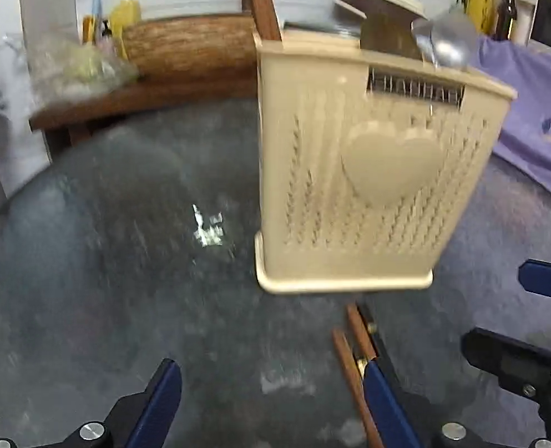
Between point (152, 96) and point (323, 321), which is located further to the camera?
point (152, 96)

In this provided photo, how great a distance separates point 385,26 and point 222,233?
0.196 meters

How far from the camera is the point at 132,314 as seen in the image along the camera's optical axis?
205 mm

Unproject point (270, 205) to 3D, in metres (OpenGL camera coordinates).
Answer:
(-0.003, 0.010, -0.187)

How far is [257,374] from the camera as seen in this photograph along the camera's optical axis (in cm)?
17.7

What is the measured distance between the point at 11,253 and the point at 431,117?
1.109 feet

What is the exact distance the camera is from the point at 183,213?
0.972 ft

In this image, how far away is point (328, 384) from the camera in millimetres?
174

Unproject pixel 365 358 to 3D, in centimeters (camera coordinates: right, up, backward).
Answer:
(5.3, -7.6, -18.1)

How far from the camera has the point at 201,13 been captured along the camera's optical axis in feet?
3.025

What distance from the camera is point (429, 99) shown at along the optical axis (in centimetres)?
14.7

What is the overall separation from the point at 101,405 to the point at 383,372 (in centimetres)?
15.1

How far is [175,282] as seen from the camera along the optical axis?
0.230m

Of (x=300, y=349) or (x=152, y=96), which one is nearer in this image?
(x=300, y=349)

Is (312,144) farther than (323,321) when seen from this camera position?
No

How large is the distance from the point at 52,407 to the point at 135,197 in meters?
0.213

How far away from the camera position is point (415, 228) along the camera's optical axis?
20.4cm
